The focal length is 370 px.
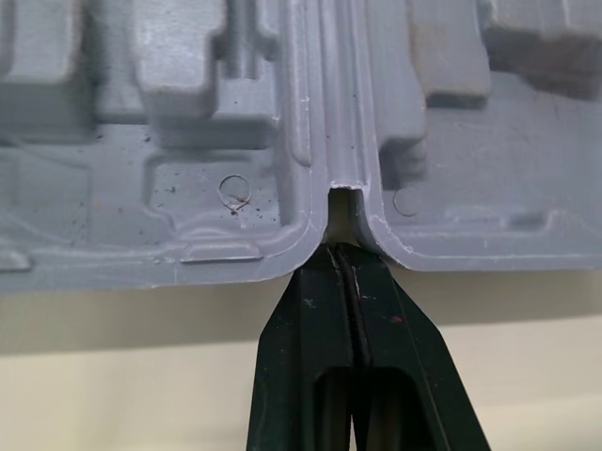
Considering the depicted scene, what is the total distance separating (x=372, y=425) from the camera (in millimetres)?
61

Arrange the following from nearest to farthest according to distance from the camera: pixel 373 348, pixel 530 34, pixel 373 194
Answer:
pixel 373 348 → pixel 373 194 → pixel 530 34

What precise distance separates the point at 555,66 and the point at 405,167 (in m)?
0.067

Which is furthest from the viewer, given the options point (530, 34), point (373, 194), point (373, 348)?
point (530, 34)

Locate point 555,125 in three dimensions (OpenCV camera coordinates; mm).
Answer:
(83, -33, 121)

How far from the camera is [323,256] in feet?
0.258

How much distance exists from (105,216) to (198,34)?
0.048 meters

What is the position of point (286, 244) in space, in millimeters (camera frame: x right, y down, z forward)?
(-3, 4, 75)

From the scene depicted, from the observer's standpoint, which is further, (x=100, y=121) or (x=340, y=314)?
(x=100, y=121)

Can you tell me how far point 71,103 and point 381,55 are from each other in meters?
0.073

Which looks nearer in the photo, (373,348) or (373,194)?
(373,348)

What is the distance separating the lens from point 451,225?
0.097 meters

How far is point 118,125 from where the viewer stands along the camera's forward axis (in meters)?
0.093

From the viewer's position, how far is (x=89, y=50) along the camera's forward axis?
3.34 inches

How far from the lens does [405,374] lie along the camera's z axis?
0.184 feet

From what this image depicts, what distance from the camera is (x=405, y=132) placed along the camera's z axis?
0.292ft

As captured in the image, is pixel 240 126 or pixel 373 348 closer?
pixel 373 348

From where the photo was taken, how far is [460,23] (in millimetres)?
107

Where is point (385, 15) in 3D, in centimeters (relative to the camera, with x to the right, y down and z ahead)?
(2.0, -5.2, 9.2)

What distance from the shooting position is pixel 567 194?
0.369ft

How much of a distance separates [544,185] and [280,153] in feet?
0.273

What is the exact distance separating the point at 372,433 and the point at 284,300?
27 millimetres
